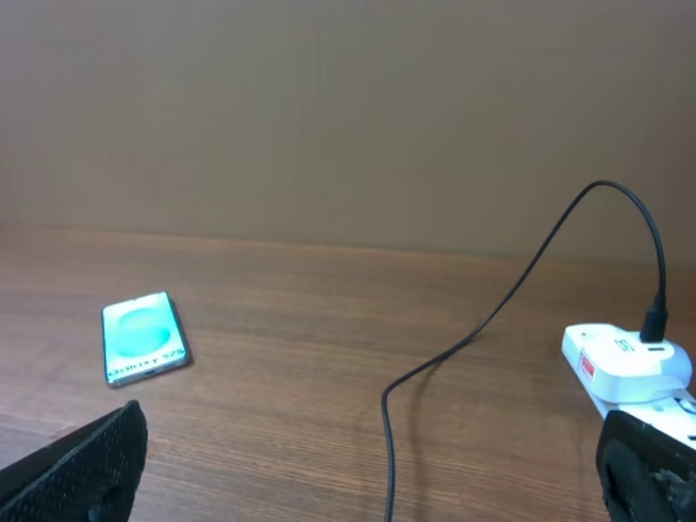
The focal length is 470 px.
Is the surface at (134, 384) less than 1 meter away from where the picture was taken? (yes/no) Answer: Yes.
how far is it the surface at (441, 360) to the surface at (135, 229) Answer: Around 0.55 meters, point to point.
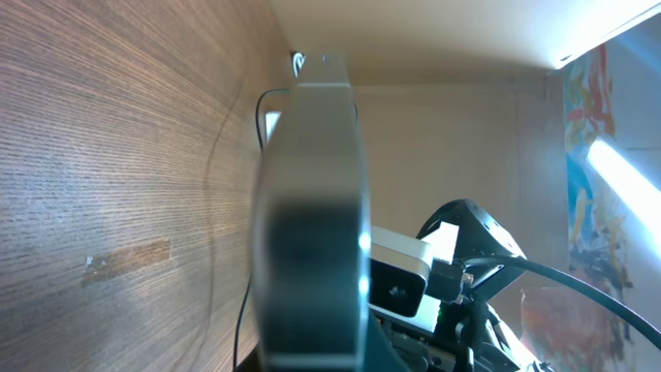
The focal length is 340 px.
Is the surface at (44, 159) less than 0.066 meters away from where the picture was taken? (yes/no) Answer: No.
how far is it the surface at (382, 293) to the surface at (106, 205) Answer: Around 0.18 meters, point to point.
